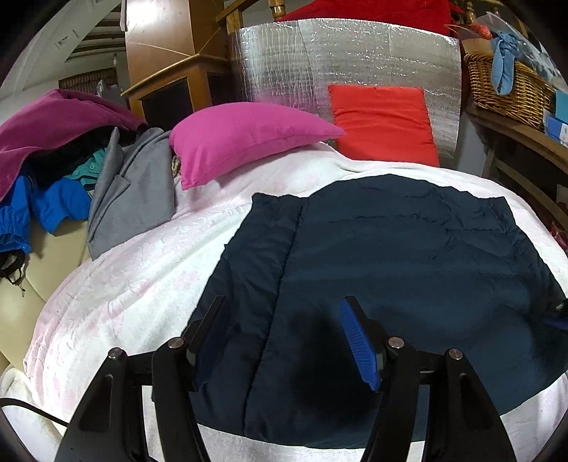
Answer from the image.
Which one is more distant from the lens: point (438, 91) or point (200, 225)?
Point (438, 91)
Which of these is closer to the viewer: point (139, 339) or point (107, 156)?
Point (139, 339)
Tell me if point (105, 308) is farther away than point (164, 252).
No
Please estimate how far point (164, 252) lies from point (139, 339).
18.2cm
At what distance from the camera does point (289, 236) appear?
24.0cm
How far apart, point to point, are point (105, 308) and point (289, 236)?
31.3cm
